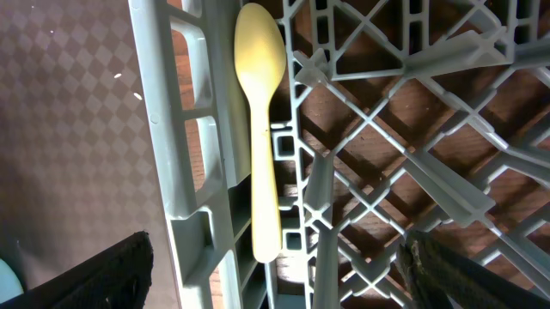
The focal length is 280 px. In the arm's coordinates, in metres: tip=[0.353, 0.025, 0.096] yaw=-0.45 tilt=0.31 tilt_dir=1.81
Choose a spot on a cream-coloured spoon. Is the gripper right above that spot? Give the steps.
Cream-coloured spoon: at (260, 56)
Going straight down, the gripper lands at: (301, 182)
Offset right in the picture ≈ -0.021 m
Offset up in the picture ≈ 0.075 m
Picture right, in the arm's axes = (cos(yaw), sin(yaw)) = (cos(-0.45), sin(-0.45)) = (0.900, -0.435)
Picture up, in the arm's axes = (-sin(yaw), cos(yaw)) = (0.435, 0.900)
Move = offset right × picture right + offset up × picture up = -0.021 × (0.900, -0.435) + 0.075 × (0.435, 0.900) = (0.014, 0.077) m
Target = tip + move = (0.353, 0.025) + (0.014, 0.077) = (0.367, 0.102) m
Length of the move = √(0.014² + 0.077²) = 0.078 m
Lined up (within 0.02 m)? 0.078 ≥ 0.02, so no
